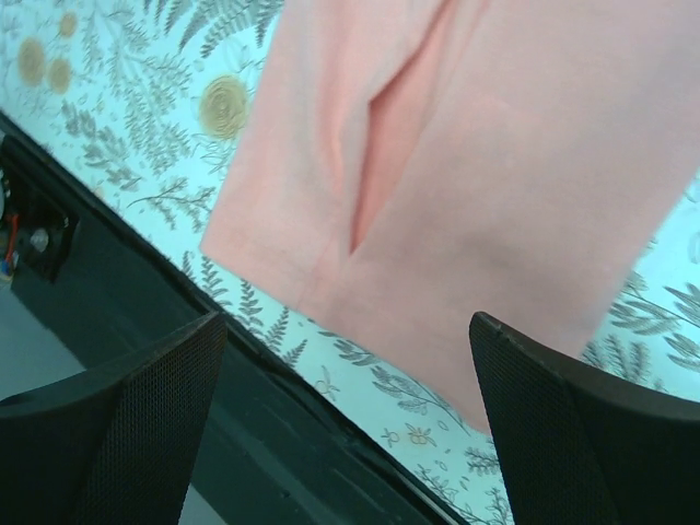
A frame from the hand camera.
Depth of the hem seen at (473, 413) from the viewer, in centimeters? -> 22.6
Would you say the spot at (185, 16) or the spot at (58, 270) is farther from the camera? -> spot at (58, 270)
What distance separates the spot at (191, 330) from the camera, in centimeters? -> 12.2
Find the real distance, not the image one, between the spot at (68, 464) and the hem seen at (473, 413). I need it in centimeters. -> 19.8
From where this photo was taken, how far away is the spot at (68, 464), in centimeters? -> 6.8
Estimate depth: the spot at (580, 401). I need it in centimeters. -> 7.7
the spot at (590, 467) or the spot at (130, 80) nearer to camera -> spot at (590, 467)
What is the direct line distance between the spot at (580, 401) and the spot at (130, 80), in centimeters? -> 34.8
